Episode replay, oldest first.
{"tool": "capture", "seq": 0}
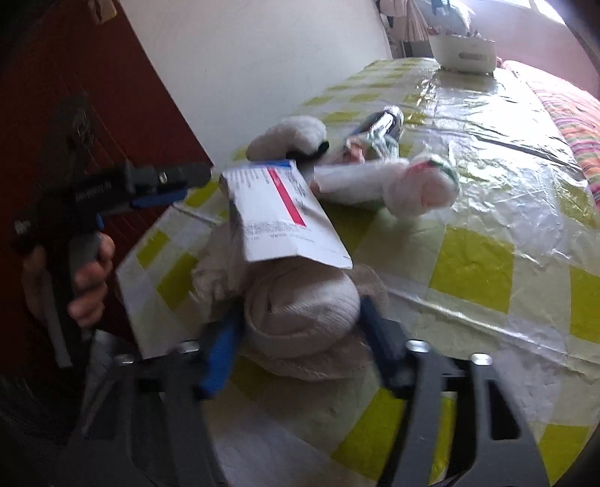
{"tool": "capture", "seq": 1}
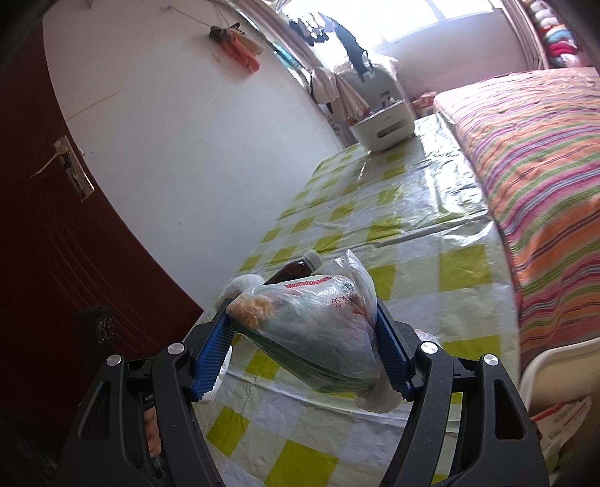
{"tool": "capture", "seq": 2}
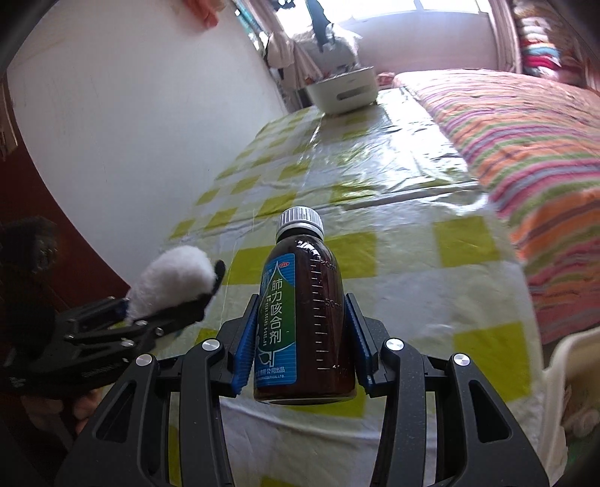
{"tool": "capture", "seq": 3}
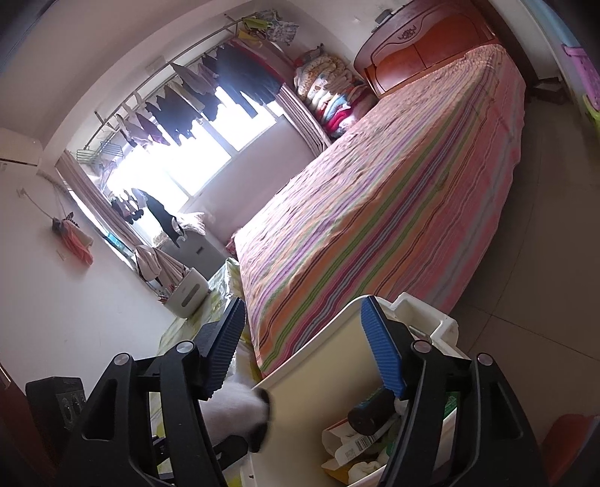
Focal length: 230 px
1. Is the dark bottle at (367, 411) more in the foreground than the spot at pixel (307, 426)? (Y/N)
Y.
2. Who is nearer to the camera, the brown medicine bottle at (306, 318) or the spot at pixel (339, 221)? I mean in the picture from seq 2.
The brown medicine bottle at (306, 318).
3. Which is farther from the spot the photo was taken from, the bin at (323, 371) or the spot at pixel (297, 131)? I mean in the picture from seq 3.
The spot at pixel (297, 131).
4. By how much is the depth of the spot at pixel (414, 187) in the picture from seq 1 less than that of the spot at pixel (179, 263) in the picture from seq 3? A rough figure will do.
56 inches.
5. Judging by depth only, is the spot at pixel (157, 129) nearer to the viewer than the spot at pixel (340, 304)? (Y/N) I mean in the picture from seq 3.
N.
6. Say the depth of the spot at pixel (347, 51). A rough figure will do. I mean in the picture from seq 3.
68 inches.
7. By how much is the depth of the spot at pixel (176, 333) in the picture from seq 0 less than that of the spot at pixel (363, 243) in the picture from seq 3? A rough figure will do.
8 inches.
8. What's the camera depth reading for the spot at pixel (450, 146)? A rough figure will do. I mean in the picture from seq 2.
11 inches.
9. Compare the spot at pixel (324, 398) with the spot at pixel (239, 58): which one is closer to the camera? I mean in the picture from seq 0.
The spot at pixel (324, 398).
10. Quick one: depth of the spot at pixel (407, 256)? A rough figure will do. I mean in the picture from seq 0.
6 inches.
